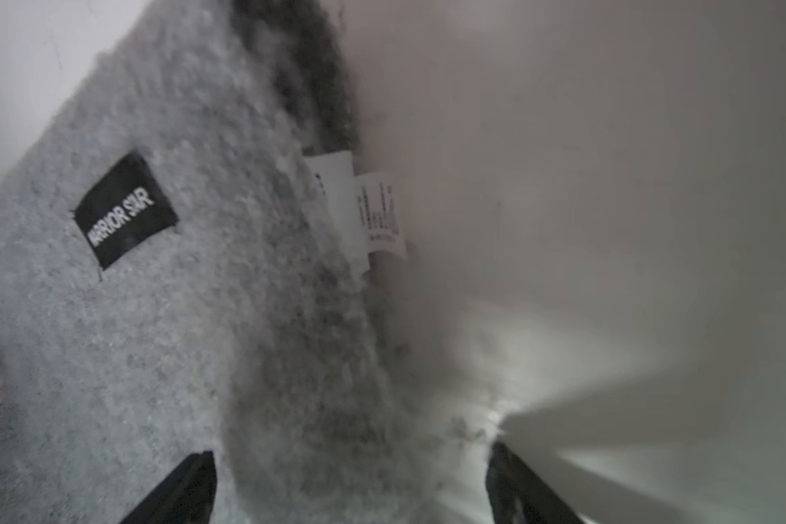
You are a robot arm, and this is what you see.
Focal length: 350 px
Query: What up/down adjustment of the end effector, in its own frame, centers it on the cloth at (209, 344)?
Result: up by 26mm
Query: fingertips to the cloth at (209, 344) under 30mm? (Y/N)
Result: N
